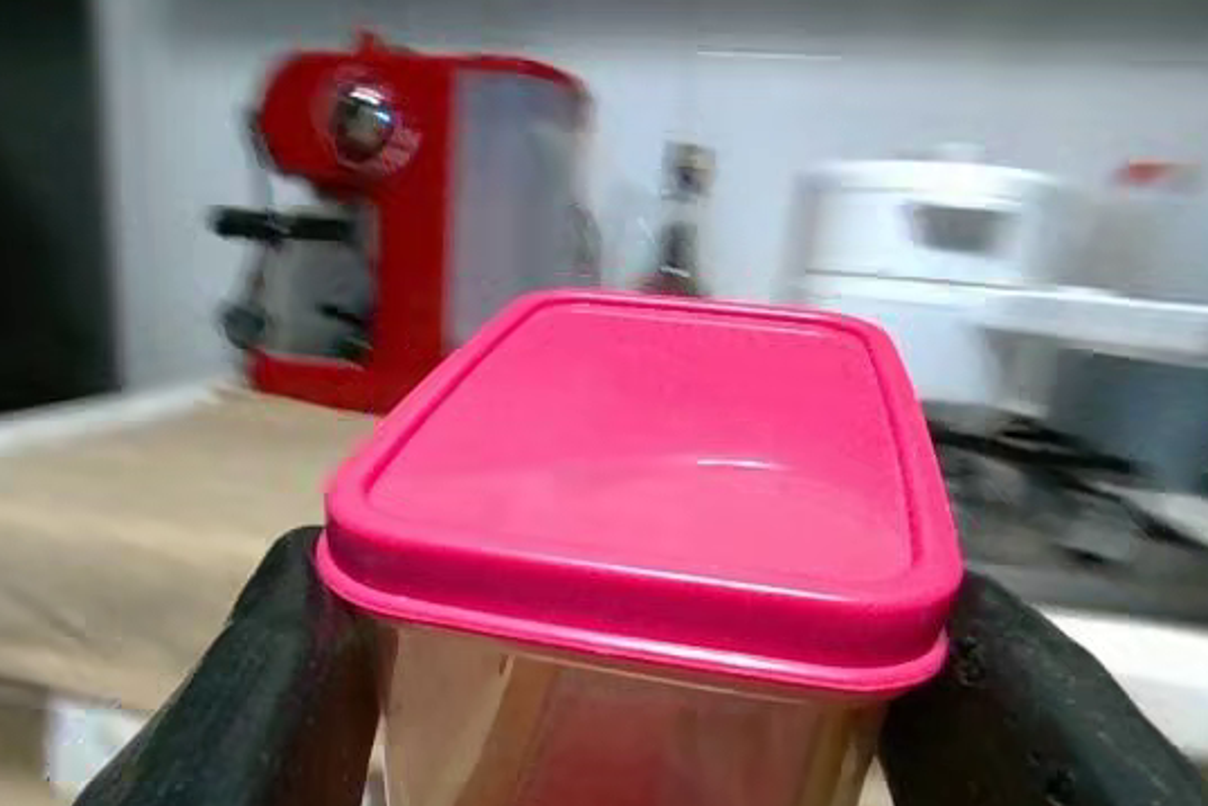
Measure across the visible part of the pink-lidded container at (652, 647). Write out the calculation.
Physical span ≈ 4.8 cm
Edge pixels: (327, 582), (892, 695)
Span in pixels = √((892 - 327)² + (695 - 582)²) = 576 px
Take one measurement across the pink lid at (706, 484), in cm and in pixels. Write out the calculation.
Physical span ≈ 5.8 cm
Edge pixels: (373, 438), (950, 519)
Span in pixels = √((950 - 373)² + (519 - 438)²) = 583 px
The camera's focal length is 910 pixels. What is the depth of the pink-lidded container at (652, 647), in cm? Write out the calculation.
Depth = focal length × physical span / span in pixels = 910 × 4.8 / 576 = 7.6 cm
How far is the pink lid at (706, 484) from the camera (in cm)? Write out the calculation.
Depth = focal length × physical span / span in pixels = 910 × 5.8 / 583 = 9.1 cm
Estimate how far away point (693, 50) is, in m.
0.832
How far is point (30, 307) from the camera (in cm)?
82.8
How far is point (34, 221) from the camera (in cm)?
82.7
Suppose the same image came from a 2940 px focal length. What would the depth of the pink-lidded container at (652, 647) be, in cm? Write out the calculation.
Depth = focal length × physical span / span in pixels = 2940 × 4.8 / 576 = 24.5 cm
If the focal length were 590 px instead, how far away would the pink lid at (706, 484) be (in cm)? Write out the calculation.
Depth = focal length × physical span / span in pixels = 590 × 5.8 / 583 = 5.9 cm
